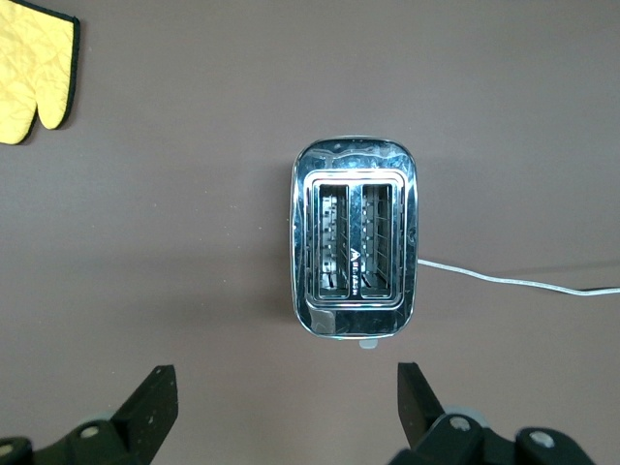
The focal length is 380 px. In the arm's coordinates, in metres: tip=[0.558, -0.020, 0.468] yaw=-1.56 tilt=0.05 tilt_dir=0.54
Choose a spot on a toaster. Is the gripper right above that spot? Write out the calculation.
Toaster: pixel (355, 237)
Spot straight below the gripper: (307, 266)
Gap right in the picture: about 0.057 m
Gap up in the picture: about 0.034 m
Picture right, in the arm's axes = (cos(yaw), sin(yaw)) = (cos(-1.56), sin(-1.56)) = (0.011, -1.000)
Picture up, in the arm's axes = (-sin(yaw), cos(yaw)) = (1.000, 0.011)
Move = gap right * picture right + gap up * picture up = 0.057 * (0.011, -1.000) + 0.034 * (1.000, 0.011) = (0.035, -0.057) m
Goal = tip + move = (0.558, -0.020) + (0.035, -0.057) = (0.593, -0.077) m
Distance to move = sqrt(0.035^2 + (-0.057)^2) = 0.067 m
Lined up (within 0.02 m)? 0.067 >= 0.02, so no
